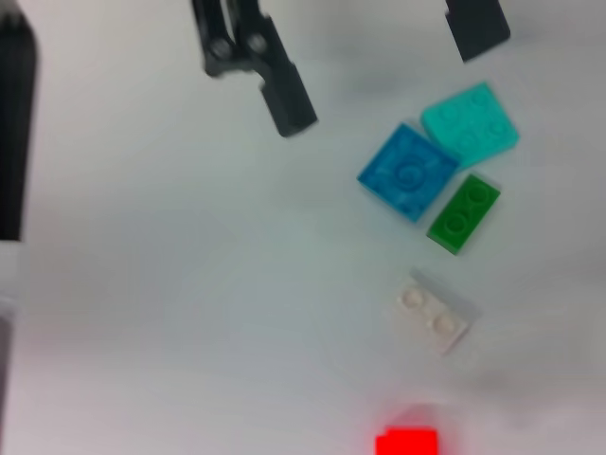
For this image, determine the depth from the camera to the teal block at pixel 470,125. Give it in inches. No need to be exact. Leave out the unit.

10

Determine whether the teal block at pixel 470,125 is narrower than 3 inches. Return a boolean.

true

